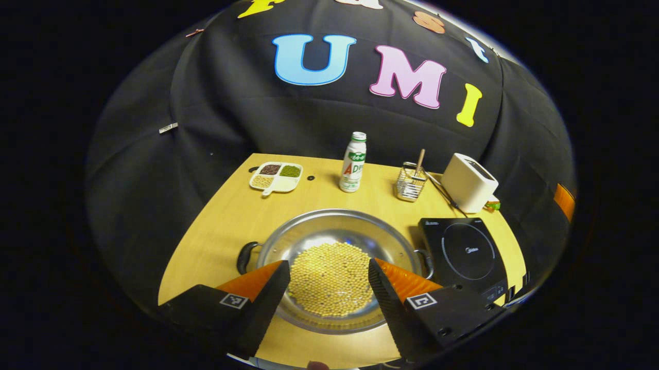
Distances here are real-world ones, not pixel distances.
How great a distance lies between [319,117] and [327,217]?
48.1cm

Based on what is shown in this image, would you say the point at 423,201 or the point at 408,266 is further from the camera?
the point at 423,201

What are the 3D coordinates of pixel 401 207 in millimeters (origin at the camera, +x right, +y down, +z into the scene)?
(222, 69, 464)

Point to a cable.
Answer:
[445, 196]

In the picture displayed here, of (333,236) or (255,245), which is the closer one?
(255,245)

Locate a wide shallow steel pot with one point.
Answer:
(335, 225)

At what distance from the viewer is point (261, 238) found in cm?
33.8

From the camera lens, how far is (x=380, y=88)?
0.516 meters

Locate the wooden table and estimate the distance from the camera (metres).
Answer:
[231,216], 0.375 metres

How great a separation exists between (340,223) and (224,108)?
699mm

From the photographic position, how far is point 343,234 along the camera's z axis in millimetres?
352

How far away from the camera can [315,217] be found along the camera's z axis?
329mm

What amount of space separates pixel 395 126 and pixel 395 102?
4.70 inches

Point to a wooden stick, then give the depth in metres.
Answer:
[420,160], 0.492 metres

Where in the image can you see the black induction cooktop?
(466, 251)

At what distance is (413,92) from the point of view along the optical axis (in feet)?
1.676

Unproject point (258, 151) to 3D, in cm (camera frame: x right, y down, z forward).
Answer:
(-31.9, -19.0, 68.6)

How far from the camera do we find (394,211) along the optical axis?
1.470 feet

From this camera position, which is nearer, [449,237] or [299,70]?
[449,237]

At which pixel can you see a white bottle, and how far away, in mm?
[352,163], 447 mm

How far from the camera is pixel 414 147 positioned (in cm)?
67.8

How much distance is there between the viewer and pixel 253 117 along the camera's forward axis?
583 millimetres

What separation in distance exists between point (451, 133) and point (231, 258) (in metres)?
1.009
